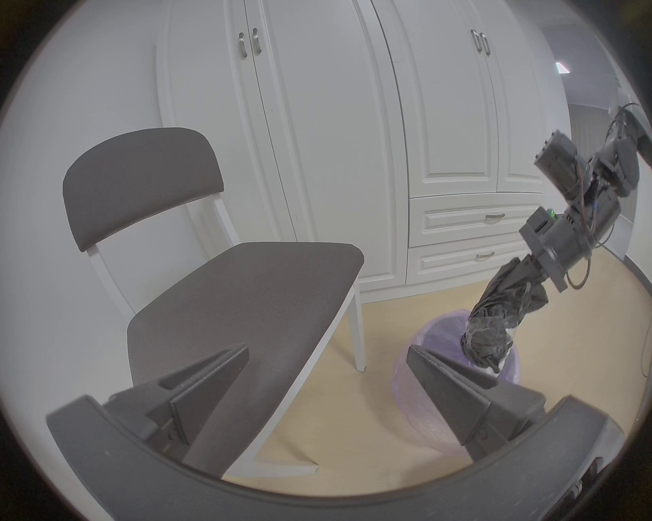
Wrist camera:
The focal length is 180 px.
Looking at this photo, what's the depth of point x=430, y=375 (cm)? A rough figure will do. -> 7 centimetres
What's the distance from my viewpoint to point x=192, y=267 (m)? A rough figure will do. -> 0.76 metres
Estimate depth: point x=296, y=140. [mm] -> 454 millimetres
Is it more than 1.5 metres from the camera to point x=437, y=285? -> nope
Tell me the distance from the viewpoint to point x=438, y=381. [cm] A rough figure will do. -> 6 centimetres
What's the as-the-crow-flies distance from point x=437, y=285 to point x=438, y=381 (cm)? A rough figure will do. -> 81 centimetres
